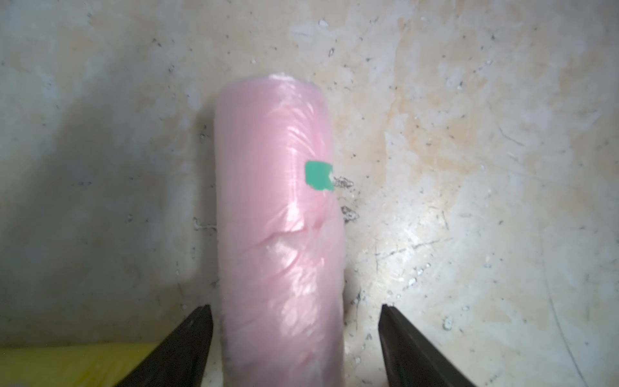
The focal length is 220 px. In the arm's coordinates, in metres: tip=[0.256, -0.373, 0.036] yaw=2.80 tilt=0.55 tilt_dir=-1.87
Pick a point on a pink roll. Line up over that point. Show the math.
Pink roll: at (280, 223)
Where the gripper would land: (299, 317)
Error right in the picture: about -0.006 m
Error up in the picture: about 0.039 m
Picture right, in the arm's axes = (cos(yaw), sin(yaw)) = (cos(2.80), sin(2.80)) = (-0.942, 0.335)
Picture up, in the arm's axes = (-sin(yaw), cos(yaw)) = (-0.335, -0.942)
Move = error right * picture right + error up * picture up = -0.006 * (-0.942, 0.335) + 0.039 * (-0.335, -0.942) = (-0.007, -0.039) m
Target = tip + move = (0.256, -0.373) + (-0.007, -0.039) = (0.249, -0.412) m
Distance to move = sqrt((-0.007)^2 + (-0.039)^2) = 0.040 m
Lined up before the move (within 0.02 m)? 0.040 >= 0.02, so no
